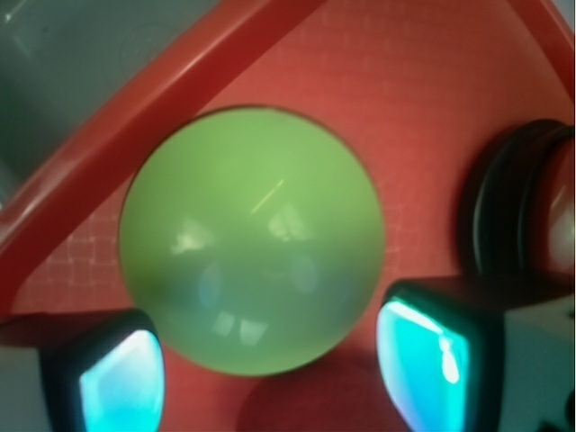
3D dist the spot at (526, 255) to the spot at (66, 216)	15.3 cm.
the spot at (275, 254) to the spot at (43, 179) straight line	7.5 cm.
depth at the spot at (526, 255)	9.0 cm.
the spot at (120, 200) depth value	10.4 cm.
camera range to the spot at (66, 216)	9.7 cm.
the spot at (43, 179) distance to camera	8.7 cm.
